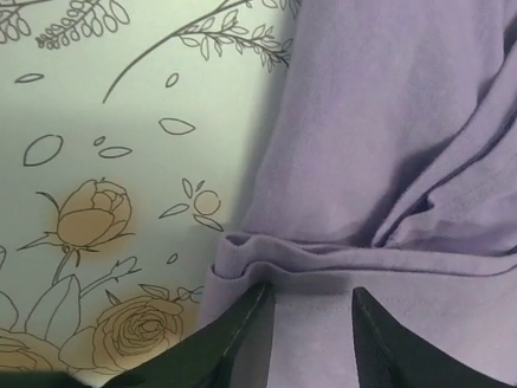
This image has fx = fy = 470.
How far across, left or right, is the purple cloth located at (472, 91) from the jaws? 0.058 metres right.
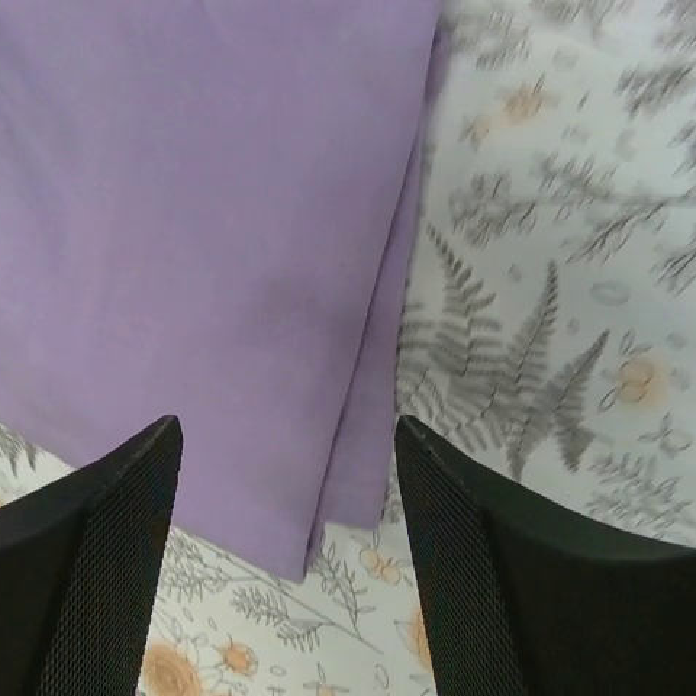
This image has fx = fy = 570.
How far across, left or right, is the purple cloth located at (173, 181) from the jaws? 0.052 metres left.
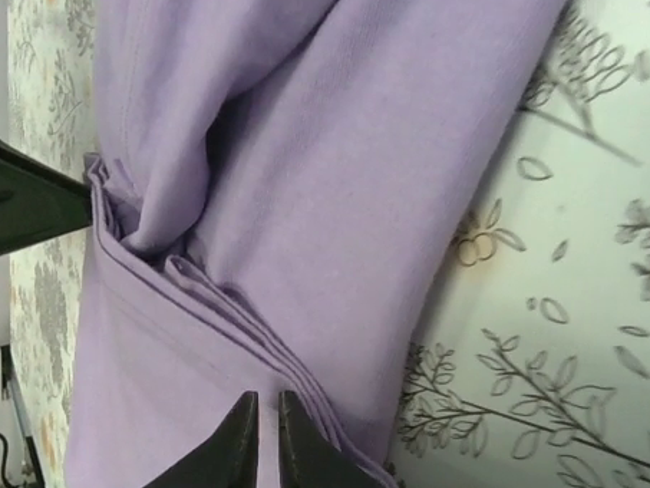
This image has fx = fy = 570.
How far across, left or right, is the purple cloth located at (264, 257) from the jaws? 0.001 metres left.
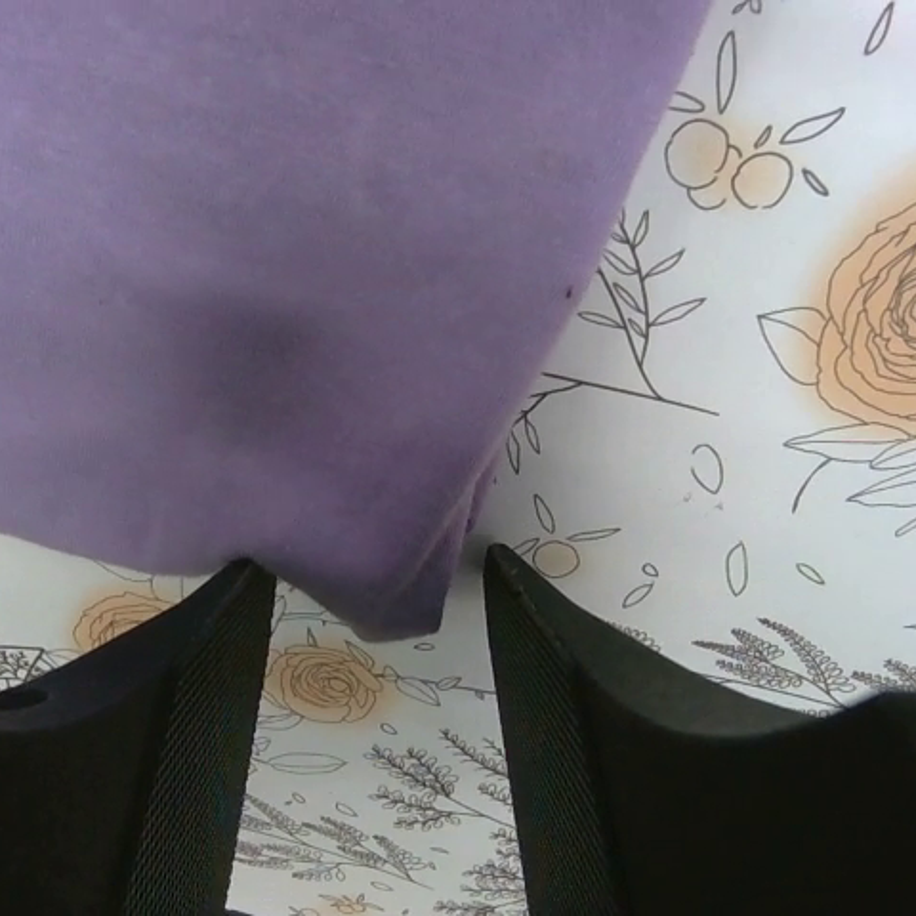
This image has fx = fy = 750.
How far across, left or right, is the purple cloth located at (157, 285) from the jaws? 0.035 metres left.
